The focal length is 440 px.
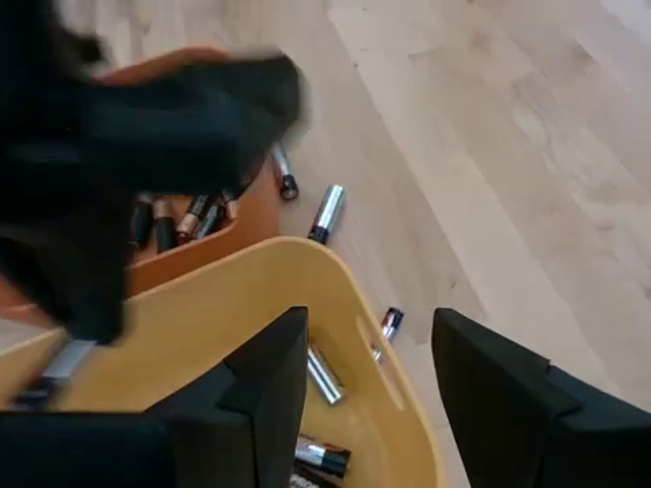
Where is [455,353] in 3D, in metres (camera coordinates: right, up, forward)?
(0.027, -0.022, 0.090)

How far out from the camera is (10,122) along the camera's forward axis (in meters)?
0.101

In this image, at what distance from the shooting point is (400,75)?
38.1 centimetres

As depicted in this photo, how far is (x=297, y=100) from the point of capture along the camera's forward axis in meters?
0.117

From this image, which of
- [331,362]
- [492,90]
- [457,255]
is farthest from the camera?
[492,90]

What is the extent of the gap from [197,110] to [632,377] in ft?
0.870

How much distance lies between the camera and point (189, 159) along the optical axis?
87 millimetres

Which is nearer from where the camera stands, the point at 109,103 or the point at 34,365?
the point at 109,103

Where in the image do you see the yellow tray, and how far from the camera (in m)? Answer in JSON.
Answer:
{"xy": [262, 293], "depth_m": 0.238}

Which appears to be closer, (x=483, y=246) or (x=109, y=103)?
(x=109, y=103)

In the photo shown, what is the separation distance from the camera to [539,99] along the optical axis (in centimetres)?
34.8

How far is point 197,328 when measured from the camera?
24.0 cm

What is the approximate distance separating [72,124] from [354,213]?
0.759 ft

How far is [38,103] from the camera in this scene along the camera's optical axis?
101 mm

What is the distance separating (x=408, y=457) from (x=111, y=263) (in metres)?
0.148

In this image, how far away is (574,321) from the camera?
0.255 meters

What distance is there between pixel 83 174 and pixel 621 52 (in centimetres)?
43.1

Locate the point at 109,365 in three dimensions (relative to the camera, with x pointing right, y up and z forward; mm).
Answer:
(-115, -65, 235)
